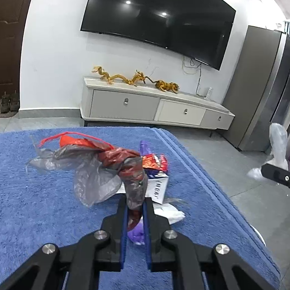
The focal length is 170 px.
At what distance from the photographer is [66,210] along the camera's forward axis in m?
0.250

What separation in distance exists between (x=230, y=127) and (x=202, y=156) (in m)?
0.879

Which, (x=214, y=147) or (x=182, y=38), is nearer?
(x=182, y=38)

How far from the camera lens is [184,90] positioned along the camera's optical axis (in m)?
1.839

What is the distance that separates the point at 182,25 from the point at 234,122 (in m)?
1.385

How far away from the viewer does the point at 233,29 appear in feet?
5.154

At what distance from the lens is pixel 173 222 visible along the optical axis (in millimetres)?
274

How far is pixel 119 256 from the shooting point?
66 mm

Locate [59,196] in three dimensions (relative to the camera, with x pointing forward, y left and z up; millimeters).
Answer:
(267, 154, -92)

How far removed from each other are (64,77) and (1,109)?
78.2 cm

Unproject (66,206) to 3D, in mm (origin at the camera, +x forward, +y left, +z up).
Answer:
(255, 135, -105)

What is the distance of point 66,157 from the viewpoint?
0.107 meters

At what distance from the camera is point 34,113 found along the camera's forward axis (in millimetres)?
1313

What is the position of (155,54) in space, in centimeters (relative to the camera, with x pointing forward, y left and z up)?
(146.9, -10.8, 87.4)

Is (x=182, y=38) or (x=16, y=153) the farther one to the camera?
(x=182, y=38)

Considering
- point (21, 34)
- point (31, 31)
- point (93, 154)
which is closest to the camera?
point (93, 154)

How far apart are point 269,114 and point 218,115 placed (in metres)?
0.828

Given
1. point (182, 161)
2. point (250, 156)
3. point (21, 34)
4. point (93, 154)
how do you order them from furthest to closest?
point (250, 156), point (21, 34), point (182, 161), point (93, 154)

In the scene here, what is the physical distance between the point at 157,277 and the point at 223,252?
7.69 inches

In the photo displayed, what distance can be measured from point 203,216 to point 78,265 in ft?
1.060

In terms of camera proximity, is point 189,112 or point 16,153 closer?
point 16,153

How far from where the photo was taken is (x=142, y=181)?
0.115 metres

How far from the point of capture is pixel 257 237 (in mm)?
294
